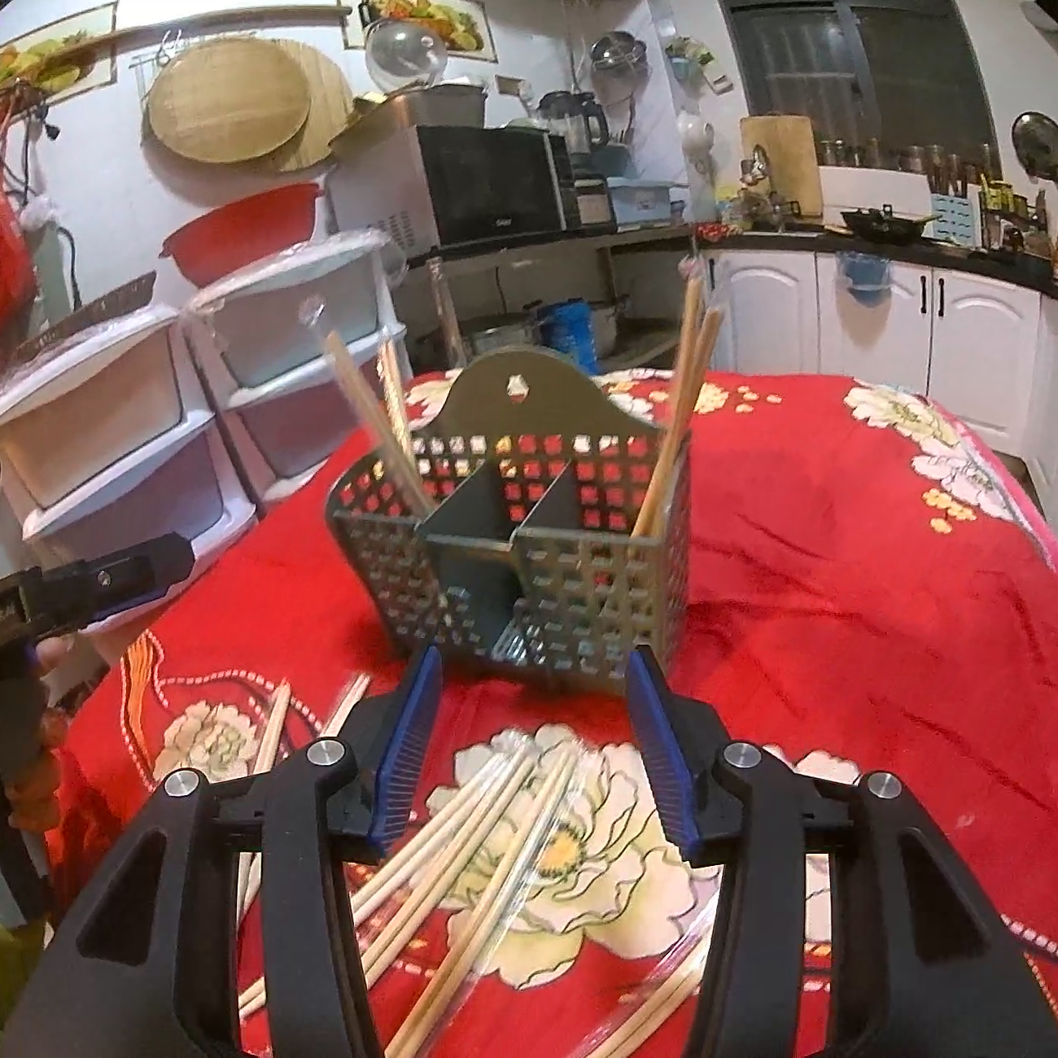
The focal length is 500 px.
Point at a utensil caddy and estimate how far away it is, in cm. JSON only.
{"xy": [526, 578], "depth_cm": 21.6}
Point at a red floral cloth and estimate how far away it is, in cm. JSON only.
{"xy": [878, 611], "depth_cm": 23.7}
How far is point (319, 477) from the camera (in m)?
0.57
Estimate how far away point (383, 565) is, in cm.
25.9
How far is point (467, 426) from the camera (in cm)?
27.2
